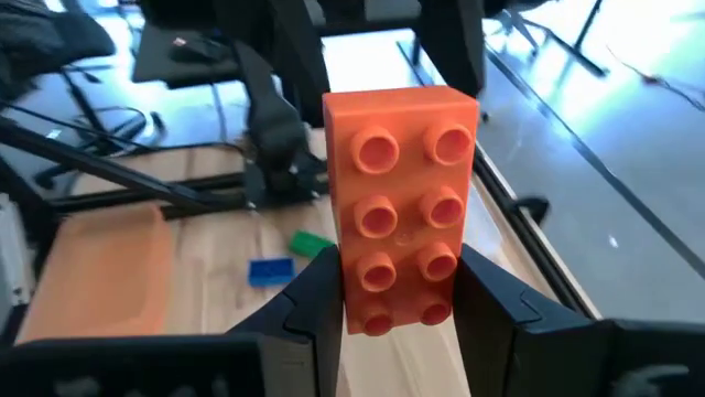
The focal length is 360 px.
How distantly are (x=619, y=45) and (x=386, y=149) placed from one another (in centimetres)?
394.7

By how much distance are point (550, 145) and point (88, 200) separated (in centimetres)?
232.1

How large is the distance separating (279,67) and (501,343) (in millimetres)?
140

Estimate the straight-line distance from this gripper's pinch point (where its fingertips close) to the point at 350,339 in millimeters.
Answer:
399

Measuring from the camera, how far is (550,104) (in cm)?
249.1

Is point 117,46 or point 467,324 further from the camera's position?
point 117,46

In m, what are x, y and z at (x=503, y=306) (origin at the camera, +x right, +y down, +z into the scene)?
(0.027, 0.020, 0.068)

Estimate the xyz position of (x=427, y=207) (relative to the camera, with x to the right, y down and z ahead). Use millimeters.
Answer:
(16, 2, 81)

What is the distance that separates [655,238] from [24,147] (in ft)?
7.570

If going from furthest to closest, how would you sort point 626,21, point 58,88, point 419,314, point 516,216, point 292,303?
1. point 626,21
2. point 58,88
3. point 516,216
4. point 419,314
5. point 292,303

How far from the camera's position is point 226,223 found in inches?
23.32

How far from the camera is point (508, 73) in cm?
276.6

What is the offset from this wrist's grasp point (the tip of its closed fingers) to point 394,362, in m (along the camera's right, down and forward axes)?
(0.035, 0.189, 0.346)

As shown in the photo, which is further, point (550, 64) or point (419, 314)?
point (550, 64)

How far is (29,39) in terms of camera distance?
1.303 m

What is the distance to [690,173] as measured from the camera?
6.749 ft

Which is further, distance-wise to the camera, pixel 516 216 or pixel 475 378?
pixel 516 216

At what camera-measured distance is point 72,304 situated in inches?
17.56

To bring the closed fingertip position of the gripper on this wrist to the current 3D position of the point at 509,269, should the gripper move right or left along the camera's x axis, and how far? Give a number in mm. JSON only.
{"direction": "right", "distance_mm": 222}

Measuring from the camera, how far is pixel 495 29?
10.295 feet

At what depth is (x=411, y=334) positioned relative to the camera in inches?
18.83

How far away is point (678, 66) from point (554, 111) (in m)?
1.342

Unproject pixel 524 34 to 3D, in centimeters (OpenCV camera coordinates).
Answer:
(141.9, -141.5, 303.7)

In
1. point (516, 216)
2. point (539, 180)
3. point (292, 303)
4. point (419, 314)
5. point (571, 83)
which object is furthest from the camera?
point (571, 83)

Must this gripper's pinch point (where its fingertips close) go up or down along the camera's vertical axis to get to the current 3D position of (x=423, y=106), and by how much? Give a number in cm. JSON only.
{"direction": "up", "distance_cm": 3.8}

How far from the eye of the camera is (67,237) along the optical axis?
49.1 centimetres

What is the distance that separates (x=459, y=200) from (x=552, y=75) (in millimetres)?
3209
